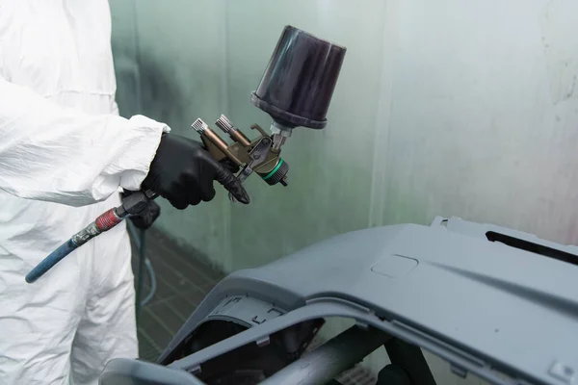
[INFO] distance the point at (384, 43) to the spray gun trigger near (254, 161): 51 centimetres
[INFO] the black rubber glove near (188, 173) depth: 87 centimetres
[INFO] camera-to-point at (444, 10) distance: 116 centimetres
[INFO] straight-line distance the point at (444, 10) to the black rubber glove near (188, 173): 58 centimetres
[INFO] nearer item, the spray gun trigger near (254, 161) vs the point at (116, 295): the spray gun trigger near (254, 161)
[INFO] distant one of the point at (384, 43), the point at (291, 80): the point at (384, 43)
